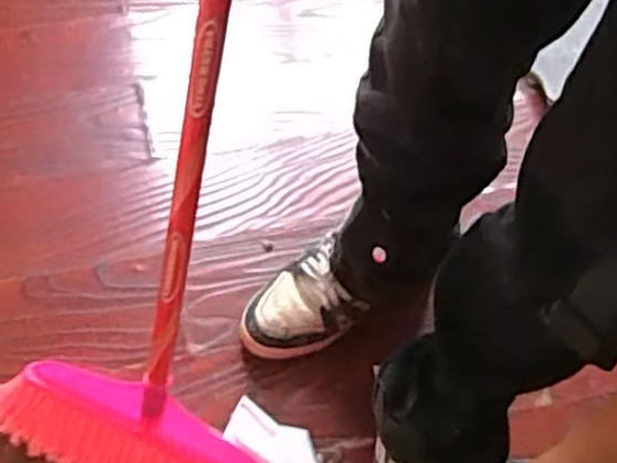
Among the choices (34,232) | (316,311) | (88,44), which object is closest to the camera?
(316,311)

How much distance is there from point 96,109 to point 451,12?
2.318 ft

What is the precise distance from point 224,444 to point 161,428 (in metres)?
0.06

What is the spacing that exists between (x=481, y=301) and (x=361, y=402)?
27.0cm

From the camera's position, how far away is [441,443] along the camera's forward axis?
657 mm

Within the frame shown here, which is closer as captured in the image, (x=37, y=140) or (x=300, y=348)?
(x=300, y=348)

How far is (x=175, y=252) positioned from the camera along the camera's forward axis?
59.3 centimetres

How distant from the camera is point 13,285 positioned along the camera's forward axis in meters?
0.89

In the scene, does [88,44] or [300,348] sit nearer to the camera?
[300,348]

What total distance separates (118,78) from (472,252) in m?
0.66

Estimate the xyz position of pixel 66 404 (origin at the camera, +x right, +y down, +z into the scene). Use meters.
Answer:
(-0.229, 0.165, 0.703)

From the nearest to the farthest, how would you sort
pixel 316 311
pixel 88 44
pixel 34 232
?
pixel 316 311 → pixel 34 232 → pixel 88 44

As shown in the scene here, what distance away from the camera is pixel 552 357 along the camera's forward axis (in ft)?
2.01

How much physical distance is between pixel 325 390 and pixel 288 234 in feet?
0.72

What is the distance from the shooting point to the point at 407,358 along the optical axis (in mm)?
700

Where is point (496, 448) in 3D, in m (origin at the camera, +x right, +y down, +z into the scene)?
(0.175, 0.203, 0.704)

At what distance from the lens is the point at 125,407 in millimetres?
698

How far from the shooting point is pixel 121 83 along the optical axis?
1.08 metres

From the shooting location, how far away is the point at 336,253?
79.8 centimetres

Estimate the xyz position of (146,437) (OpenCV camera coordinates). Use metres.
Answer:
(-0.152, 0.194, 0.699)

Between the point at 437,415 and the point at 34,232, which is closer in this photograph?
the point at 437,415

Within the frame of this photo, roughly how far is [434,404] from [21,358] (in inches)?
18.65

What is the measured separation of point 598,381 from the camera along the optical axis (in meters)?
0.82
